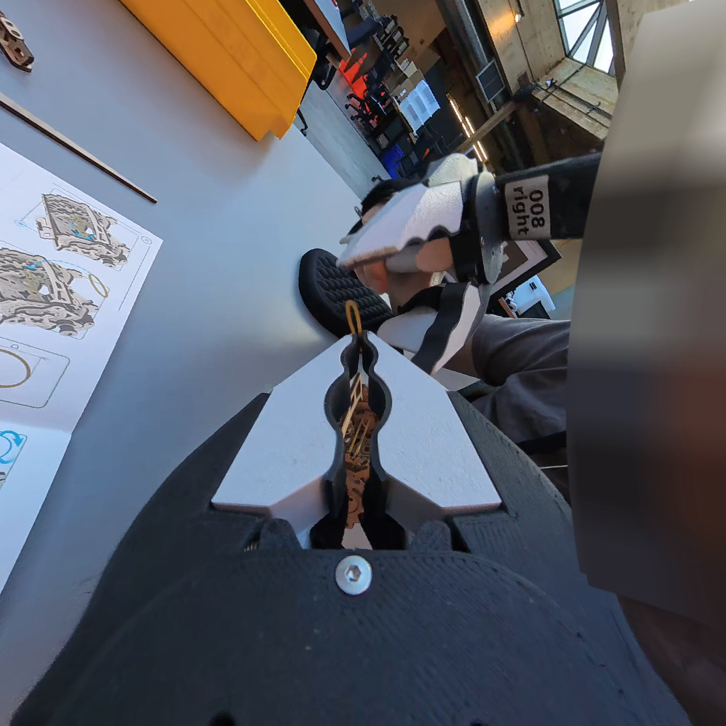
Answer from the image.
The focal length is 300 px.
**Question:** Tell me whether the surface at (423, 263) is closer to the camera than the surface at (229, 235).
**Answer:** Yes

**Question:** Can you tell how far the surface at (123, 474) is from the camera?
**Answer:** Approx. 0.147 m

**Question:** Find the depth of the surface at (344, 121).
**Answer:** Approx. 4.701 m

